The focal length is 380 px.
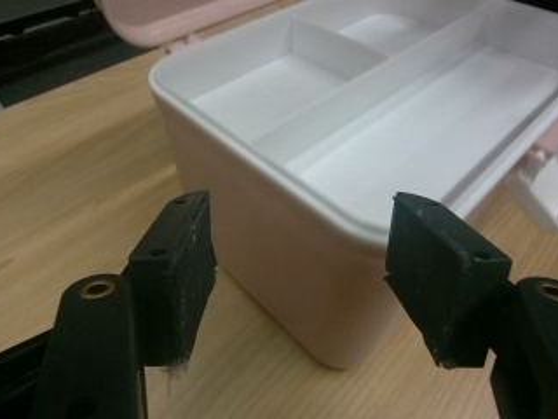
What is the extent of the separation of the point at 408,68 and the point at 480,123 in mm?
48

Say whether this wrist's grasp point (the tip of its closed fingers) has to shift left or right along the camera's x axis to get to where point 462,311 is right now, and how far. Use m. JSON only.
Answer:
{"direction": "right", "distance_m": 0.030}

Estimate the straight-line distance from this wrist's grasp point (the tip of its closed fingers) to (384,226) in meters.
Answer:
0.03

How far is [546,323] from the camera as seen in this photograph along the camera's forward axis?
0.202 ft

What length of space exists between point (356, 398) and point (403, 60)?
0.19 meters

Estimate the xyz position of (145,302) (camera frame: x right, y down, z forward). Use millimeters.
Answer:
(-26, 18, 73)

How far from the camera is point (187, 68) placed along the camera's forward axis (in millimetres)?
203

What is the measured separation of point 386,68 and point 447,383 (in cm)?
17.6

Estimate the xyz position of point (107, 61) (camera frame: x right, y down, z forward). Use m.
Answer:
(-0.760, -0.651, 1.641)

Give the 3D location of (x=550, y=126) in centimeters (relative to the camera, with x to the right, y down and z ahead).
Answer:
(11.3, -3.5, 16.1)

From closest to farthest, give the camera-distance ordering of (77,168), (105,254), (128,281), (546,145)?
(128,281) → (546,145) → (105,254) → (77,168)

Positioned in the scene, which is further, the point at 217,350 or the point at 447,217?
the point at 217,350

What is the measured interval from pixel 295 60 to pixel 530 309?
214 mm

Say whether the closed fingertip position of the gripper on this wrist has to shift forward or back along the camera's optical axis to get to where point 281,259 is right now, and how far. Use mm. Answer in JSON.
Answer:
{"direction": "forward", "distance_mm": 59}

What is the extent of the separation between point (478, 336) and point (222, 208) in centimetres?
13.7

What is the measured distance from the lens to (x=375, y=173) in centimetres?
17.8

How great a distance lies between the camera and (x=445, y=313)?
7.8 centimetres

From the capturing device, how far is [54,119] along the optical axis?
0.37 m

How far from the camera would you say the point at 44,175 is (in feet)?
1.05

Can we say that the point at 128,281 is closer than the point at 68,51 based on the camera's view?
Yes

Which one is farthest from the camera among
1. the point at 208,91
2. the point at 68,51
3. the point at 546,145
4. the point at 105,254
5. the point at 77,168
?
the point at 68,51

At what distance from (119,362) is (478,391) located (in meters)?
0.22

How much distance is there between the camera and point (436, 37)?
0.716ft

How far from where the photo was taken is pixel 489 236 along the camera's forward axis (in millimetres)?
284

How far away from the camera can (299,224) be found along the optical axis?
140 mm

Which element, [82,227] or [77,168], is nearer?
[82,227]

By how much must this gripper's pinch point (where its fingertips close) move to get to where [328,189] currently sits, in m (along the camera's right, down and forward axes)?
(0.016, -0.017, 0.057)
